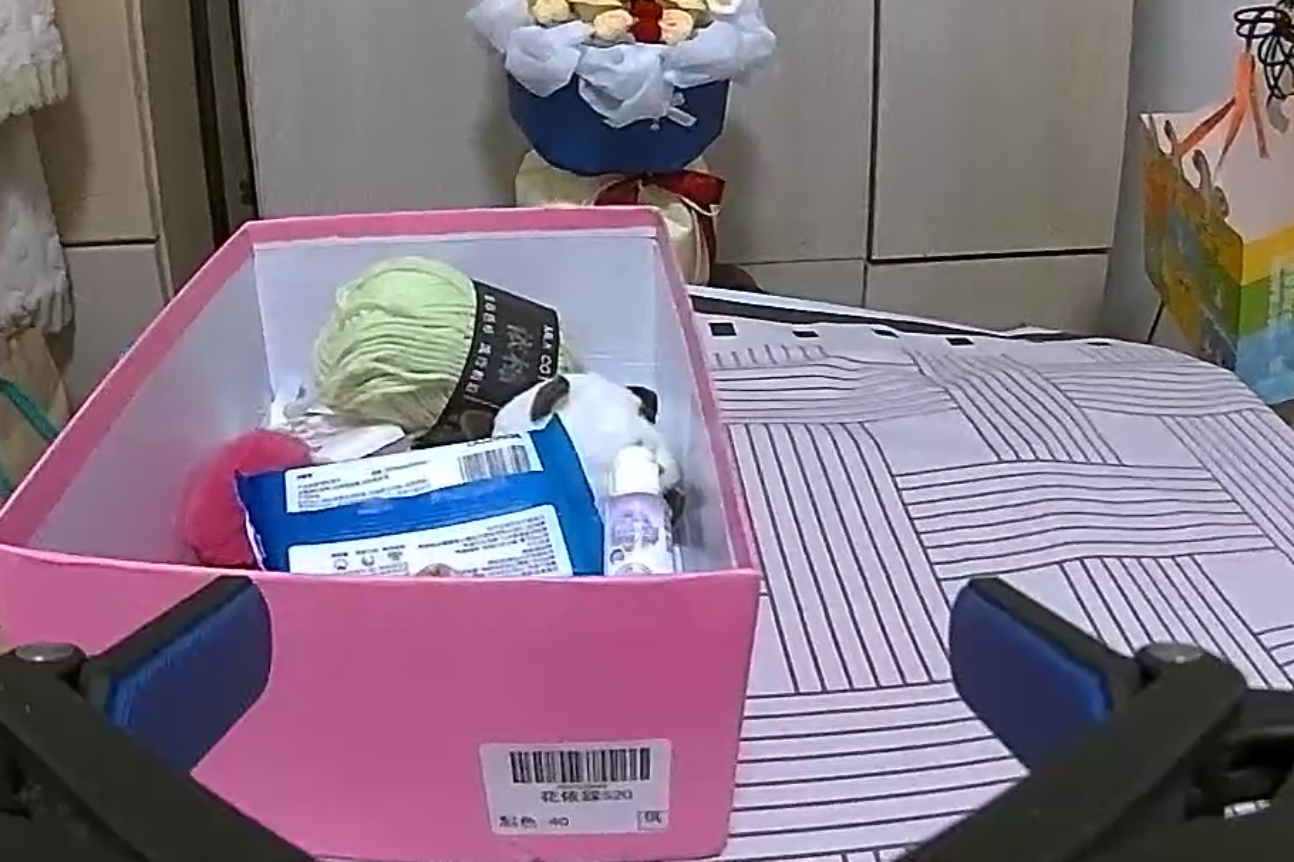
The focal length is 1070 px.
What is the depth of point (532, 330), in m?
0.48
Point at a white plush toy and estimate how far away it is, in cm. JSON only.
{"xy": [606, 414], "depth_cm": 41.0}
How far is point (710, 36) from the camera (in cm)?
90.0
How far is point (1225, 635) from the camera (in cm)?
37.5
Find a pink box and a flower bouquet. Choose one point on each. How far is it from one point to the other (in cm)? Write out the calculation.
Pink box: at (361, 754), depth ≈ 26.8 cm
Flower bouquet: at (623, 41), depth ≈ 87.9 cm
Offset across the image ≈ 37.4 cm
Depth offset = 87.9 - 26.8 = 61.1 cm
Straight-line distance = sqrt(offset across the image^2 + depth offset^2) = sqrt(37.4^2 + 61.1^2) = 71.6 cm
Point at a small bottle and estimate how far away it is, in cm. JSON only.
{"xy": [639, 536], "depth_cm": 34.3}
